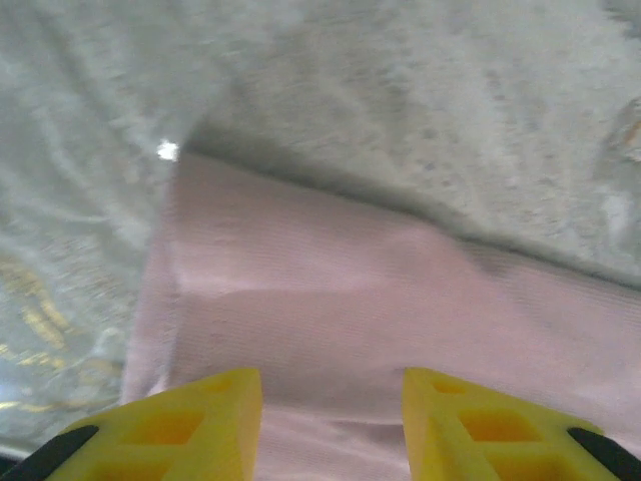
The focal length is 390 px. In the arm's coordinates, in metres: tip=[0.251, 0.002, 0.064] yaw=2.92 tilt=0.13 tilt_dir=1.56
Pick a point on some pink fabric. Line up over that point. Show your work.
Pink fabric: pixel (324, 291)
Spot straight below the gripper: (327, 268)
Gap right in the image ≈ -0.001 m
Gap up in the image ≈ -0.013 m
Image right, in the arm's axes = (cos(yaw), sin(yaw)) = (cos(2.92), sin(2.92)) = (-0.976, 0.220)
Image up, in the arm's axes = (-sin(yaw), cos(yaw)) = (-0.220, -0.976)
Move = gap right · image right + gap up · image up = -0.001 · (-0.976, 0.220) + (-0.013) · (-0.220, -0.976) = (0.004, 0.012) m
Goal = tip + move = (0.251, 0.002) + (0.004, 0.012) = (0.255, 0.014) m
Distance to move = √(0.004² + 0.012²) = 0.013 m
Lined up to begin with (within 0.02 m)? 0.013 < 0.02, so yes
